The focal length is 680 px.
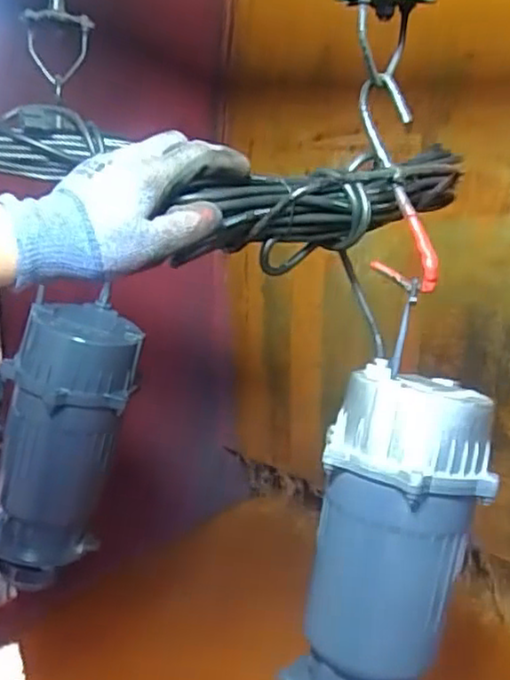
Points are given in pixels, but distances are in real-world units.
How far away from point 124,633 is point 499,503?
2.630ft

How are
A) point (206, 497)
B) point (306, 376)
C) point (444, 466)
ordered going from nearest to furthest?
point (444, 466)
point (306, 376)
point (206, 497)

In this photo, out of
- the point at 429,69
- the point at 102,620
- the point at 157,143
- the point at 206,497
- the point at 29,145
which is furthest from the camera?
the point at 206,497

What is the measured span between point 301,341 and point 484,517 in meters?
0.590

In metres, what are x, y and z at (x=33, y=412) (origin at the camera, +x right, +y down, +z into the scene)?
(-0.263, 0.087, 0.829)

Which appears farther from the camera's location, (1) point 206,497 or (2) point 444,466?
(1) point 206,497

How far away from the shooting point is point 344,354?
1.617 m

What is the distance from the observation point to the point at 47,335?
2.642 ft

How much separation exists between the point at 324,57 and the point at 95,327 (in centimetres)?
99.6

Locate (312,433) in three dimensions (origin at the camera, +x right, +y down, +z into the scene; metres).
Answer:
(0.150, 0.241, 1.725)

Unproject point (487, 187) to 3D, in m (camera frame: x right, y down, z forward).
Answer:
(0.433, -0.282, 1.223)

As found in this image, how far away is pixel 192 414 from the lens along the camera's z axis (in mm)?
1854

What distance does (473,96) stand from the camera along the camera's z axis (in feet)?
3.961

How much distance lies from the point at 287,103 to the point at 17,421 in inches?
37.16

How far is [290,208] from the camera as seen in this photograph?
548 millimetres

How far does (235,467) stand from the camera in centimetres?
184.8

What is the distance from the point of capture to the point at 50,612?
1.469 metres

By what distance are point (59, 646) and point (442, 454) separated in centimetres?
112.0

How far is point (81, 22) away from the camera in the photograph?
747 millimetres

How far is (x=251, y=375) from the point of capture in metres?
1.775

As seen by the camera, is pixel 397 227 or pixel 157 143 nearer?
pixel 157 143

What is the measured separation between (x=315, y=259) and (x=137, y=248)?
3.530 feet

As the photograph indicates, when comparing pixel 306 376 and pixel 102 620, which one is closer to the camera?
pixel 102 620
